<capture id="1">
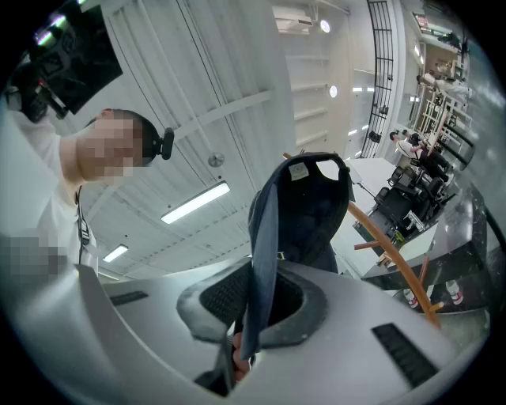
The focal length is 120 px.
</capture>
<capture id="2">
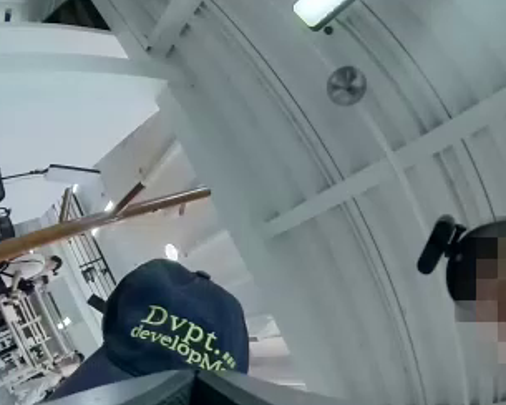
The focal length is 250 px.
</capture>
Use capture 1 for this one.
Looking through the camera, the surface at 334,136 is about 5.81 metres away.
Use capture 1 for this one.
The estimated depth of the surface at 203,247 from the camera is 3.37 metres.
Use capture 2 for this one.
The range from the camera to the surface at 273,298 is 1.94 metres.
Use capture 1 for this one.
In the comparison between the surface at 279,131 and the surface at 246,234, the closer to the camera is the surface at 279,131.
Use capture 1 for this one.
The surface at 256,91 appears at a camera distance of 1.32 metres.
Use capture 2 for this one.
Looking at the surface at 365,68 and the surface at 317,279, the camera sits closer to the surface at 365,68.
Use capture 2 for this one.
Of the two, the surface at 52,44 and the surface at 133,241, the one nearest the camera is the surface at 52,44.
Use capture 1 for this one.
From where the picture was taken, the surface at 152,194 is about 1.71 metres away.
